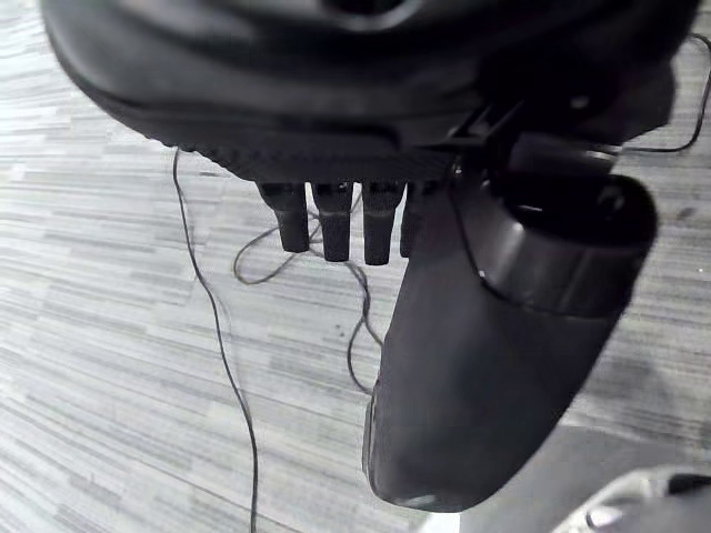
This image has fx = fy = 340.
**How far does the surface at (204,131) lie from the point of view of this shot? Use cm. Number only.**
5.7

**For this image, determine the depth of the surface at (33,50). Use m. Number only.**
1.340

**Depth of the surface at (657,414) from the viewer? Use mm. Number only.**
438

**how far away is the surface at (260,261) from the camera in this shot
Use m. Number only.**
0.735

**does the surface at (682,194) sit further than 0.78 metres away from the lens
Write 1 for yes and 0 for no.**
0

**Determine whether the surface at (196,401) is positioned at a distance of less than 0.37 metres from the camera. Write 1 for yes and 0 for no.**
0

